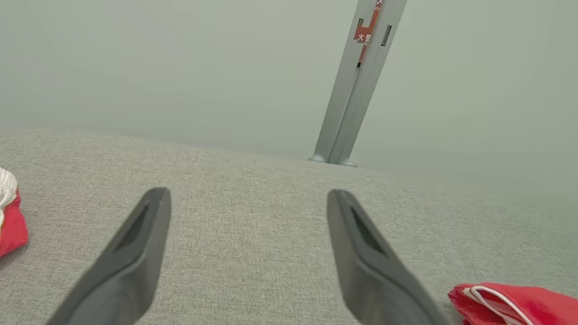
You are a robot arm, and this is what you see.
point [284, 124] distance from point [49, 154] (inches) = 18
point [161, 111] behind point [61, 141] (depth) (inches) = 13
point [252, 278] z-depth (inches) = 10
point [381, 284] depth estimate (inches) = 3
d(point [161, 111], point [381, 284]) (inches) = 27
